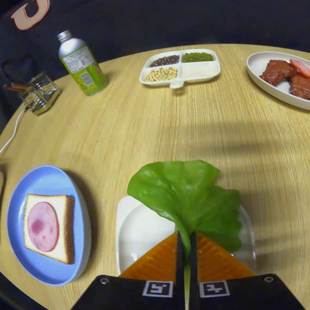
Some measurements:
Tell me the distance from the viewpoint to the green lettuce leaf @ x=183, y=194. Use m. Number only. 0.152
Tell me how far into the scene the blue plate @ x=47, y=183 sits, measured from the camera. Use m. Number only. 0.250
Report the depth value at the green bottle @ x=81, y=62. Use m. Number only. 0.296
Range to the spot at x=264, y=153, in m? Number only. 0.184
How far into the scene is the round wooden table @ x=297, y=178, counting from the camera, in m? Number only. 0.154
